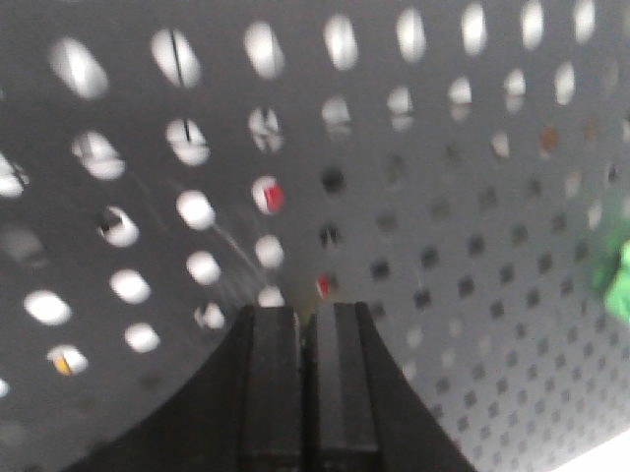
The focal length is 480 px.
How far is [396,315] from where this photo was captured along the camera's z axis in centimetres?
15.4

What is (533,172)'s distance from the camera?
0.15m

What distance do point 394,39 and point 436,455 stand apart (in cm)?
8.6

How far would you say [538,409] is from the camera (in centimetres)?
22.7

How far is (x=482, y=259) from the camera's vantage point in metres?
0.16

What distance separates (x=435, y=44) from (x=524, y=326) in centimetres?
12.1

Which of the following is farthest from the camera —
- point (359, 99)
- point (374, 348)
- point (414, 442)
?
point (359, 99)

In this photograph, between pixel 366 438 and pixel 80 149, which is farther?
pixel 80 149

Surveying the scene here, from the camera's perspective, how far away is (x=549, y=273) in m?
0.17

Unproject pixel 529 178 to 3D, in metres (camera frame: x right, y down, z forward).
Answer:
(0.068, -0.011, 0.148)

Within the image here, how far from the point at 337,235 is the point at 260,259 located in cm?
2.2

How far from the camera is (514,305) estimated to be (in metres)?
0.18

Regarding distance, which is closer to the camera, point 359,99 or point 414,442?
point 414,442

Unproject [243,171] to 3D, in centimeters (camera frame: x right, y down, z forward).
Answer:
(-1.4, -1.0, 11.4)

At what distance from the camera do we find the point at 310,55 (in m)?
0.11

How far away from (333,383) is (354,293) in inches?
2.46

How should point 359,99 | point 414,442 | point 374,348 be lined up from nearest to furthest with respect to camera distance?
point 414,442 < point 374,348 < point 359,99

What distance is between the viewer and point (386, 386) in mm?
82

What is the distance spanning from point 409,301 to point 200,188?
0.08m

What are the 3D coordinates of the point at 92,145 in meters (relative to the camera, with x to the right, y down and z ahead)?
(-0.043, -0.014, 0.098)

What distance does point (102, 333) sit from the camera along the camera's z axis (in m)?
0.12

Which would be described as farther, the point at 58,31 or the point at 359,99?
the point at 359,99
